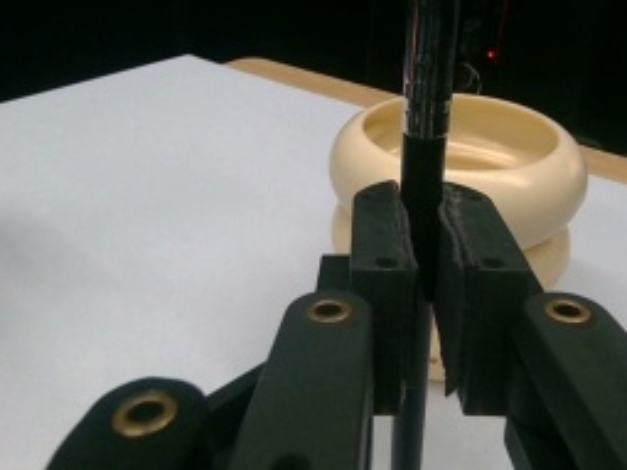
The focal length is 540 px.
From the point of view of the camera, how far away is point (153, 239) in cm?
32.9

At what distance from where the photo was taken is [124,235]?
0.334 metres

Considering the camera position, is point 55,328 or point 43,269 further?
point 43,269

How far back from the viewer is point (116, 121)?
1.577ft

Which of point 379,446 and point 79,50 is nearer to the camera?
point 379,446

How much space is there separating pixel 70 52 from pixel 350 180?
1.211 metres

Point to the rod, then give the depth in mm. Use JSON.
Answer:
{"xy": [429, 70], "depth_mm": 83}

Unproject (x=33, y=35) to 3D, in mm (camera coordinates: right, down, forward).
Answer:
(-567, -408, 1145)

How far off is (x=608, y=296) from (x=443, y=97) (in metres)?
0.228

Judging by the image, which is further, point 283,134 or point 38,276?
point 283,134

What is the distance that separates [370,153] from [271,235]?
5.71 inches

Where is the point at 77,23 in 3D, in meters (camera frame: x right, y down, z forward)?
(-0.507, -0.460, 1.206)

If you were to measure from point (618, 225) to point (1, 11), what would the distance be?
118.0 cm

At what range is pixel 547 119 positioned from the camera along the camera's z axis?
0.691 ft

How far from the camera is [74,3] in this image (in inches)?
46.81

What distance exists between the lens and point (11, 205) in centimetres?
36.7

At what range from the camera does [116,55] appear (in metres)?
1.301

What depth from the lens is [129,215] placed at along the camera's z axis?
353mm
